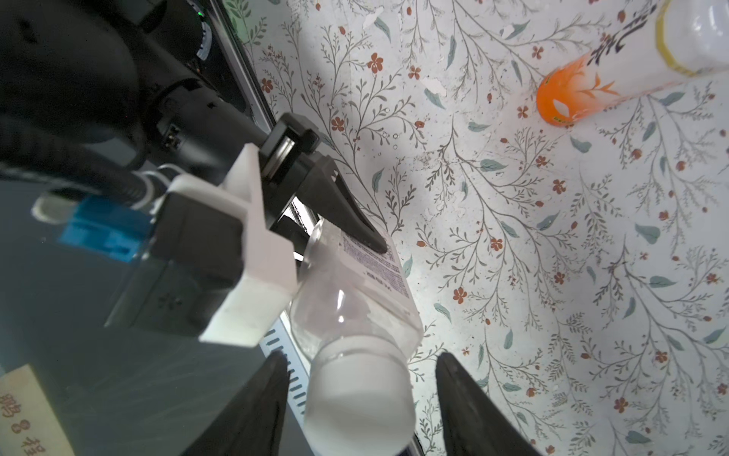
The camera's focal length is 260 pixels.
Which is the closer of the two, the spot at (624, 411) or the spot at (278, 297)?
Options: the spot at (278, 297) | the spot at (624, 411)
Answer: the spot at (278, 297)
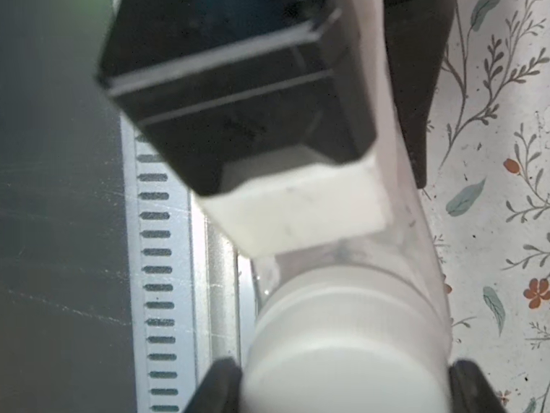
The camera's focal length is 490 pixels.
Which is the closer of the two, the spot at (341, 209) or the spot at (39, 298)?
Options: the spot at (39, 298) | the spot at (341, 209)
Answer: the spot at (341, 209)
